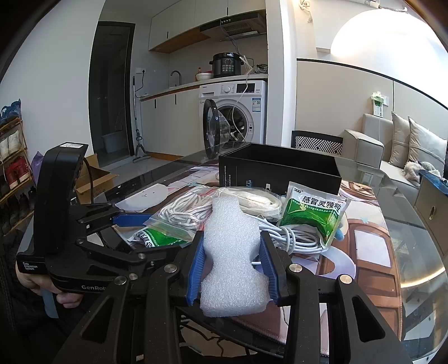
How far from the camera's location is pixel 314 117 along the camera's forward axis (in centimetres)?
144.3

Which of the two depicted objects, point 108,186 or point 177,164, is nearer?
point 177,164

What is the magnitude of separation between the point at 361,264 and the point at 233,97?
1359 millimetres

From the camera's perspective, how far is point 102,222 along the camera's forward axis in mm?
159

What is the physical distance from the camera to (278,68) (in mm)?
978

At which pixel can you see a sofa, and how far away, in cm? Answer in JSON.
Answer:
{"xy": [364, 148], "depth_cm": 73.0}

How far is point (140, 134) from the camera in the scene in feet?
6.792

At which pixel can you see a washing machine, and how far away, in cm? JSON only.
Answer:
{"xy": [247, 112], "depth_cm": 121.6}

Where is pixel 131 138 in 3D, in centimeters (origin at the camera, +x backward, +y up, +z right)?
(-201.6, 78.1, -142.4)

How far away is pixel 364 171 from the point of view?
1.732 ft

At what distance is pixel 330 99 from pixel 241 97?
89.7 cm

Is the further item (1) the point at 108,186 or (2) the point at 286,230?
(1) the point at 108,186

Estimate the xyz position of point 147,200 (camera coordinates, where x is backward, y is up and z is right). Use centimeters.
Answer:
(-28.6, -1.1, -15.4)

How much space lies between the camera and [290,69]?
43.85 inches

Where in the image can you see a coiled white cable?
(294,238)

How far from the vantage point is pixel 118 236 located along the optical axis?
7.64 inches

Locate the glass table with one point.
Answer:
(414, 247)

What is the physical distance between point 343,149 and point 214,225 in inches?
61.13

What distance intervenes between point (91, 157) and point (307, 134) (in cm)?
202.5

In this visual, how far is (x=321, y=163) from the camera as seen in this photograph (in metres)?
0.287

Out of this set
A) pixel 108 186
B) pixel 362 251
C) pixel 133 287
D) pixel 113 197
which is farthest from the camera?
pixel 108 186
